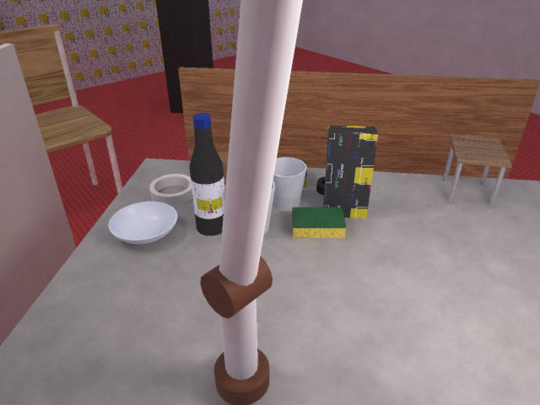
depth at the bottle @ x=207, y=179: 78.5 cm
3D dist the spot at pixel x=410, y=316 to the sponge @ x=318, y=222: 24.3 cm
point-to-point distance the spot at pixel x=220, y=193–the bottle @ x=207, y=179: 4.4 cm
less depth (the spot at pixel x=220, y=193 vs the spot at pixel x=510, y=197): The spot at pixel x=220, y=193
the spot at pixel x=410, y=316/the bowl @ x=143, y=222 farther from lens: The bowl @ x=143, y=222
farther item, the sponge @ x=318, y=222 vs the spot at pixel x=444, y=301: The sponge @ x=318, y=222
